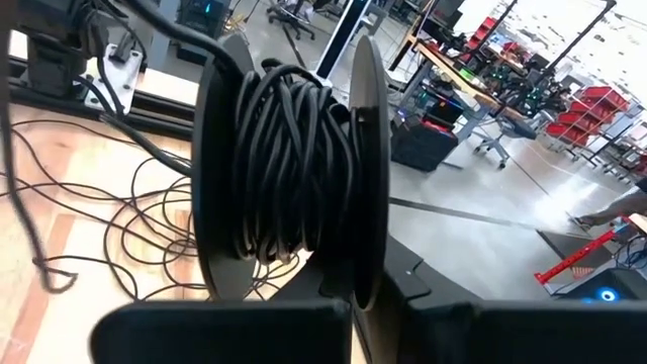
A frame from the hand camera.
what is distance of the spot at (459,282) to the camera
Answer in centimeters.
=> 193.3
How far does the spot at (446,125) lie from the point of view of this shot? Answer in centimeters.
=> 281.3
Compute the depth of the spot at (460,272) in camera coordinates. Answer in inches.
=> 78.8
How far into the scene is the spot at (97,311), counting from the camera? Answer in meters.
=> 0.276
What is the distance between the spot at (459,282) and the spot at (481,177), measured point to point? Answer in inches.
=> 73.4
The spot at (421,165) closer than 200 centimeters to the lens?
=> no
